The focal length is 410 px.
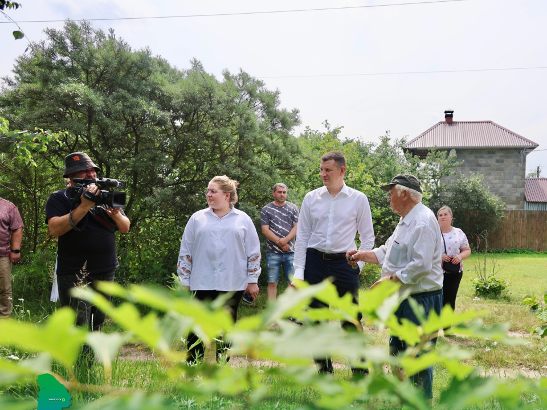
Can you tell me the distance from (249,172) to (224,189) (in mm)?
3674

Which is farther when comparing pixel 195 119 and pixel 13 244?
pixel 195 119

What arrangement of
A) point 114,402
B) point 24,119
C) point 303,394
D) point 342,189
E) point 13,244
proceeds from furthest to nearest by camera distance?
point 24,119
point 13,244
point 342,189
point 303,394
point 114,402

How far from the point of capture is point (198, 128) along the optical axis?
303 inches

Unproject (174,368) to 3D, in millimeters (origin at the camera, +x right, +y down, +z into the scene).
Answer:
(-95, 156, 387)

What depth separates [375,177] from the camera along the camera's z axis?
16.3m

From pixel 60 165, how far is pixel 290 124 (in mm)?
4479

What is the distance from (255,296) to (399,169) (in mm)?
14932

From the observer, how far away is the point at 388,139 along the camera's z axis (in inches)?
818

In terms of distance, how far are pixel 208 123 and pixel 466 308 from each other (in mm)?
5674

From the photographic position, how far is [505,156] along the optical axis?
75.1 feet

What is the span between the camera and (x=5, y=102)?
7066 mm

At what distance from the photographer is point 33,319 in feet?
16.9

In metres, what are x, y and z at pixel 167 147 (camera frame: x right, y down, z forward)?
(-1.95, -1.07, 7.50)

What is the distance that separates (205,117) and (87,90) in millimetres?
2049

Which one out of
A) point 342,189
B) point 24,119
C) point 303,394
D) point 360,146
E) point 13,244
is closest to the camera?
point 303,394

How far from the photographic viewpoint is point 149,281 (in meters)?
6.83

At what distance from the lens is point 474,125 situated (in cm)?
2589

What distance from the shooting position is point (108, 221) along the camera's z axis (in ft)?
11.6

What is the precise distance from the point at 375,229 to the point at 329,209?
334 inches

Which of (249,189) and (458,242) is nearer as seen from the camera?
(458,242)

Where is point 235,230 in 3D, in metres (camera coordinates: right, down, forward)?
(-0.37, 0.25, 3.92)

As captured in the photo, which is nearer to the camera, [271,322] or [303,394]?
[271,322]
